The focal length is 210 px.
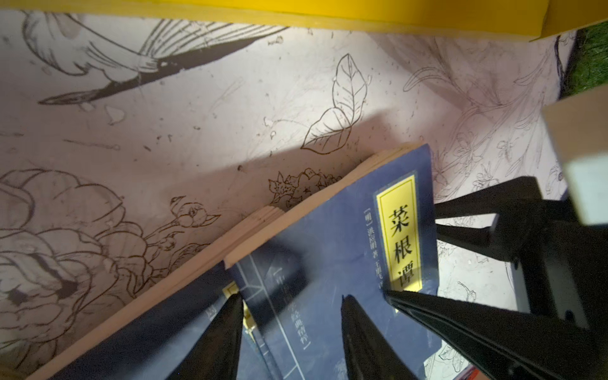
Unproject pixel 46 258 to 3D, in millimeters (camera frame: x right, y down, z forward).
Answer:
(-107, 30, 93)

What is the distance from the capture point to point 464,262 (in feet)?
0.778

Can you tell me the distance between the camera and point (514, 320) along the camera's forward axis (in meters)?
0.097

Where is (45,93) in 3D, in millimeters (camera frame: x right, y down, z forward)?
(-99, -35, 85)

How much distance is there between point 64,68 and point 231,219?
9.3 cm

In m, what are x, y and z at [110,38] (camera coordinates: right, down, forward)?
(-0.077, -0.059, 0.091)

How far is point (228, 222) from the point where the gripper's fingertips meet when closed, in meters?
0.055

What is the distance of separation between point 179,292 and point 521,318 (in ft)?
0.490

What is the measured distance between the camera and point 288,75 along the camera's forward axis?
0.125 metres

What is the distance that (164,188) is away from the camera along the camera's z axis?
10.7 centimetres

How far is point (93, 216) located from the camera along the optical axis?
0.097 metres

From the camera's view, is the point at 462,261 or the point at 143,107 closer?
the point at 143,107

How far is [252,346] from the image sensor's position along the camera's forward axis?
10.4 cm

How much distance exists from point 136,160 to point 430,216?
0.178 metres

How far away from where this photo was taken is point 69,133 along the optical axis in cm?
9.0

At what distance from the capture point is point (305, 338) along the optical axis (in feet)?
0.359

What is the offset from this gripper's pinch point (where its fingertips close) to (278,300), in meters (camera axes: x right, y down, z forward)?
(-0.005, -0.002, 0.004)

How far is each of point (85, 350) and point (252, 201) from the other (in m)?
0.085

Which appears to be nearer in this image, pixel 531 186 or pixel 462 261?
pixel 531 186

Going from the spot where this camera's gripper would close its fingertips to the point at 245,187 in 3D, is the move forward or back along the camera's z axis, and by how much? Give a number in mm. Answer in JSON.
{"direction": "forward", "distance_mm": 30}

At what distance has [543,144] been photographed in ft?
0.918

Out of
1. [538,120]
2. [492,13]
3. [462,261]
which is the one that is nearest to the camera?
[492,13]

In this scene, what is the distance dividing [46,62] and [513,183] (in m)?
0.246

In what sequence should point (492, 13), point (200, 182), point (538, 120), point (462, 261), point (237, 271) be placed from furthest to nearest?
point (538, 120)
point (462, 261)
point (492, 13)
point (200, 182)
point (237, 271)

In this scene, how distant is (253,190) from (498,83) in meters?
0.269

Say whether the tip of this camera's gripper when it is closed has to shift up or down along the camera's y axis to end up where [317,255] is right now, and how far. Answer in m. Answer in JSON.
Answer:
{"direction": "up", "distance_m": 0.018}

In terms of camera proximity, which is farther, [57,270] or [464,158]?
[464,158]
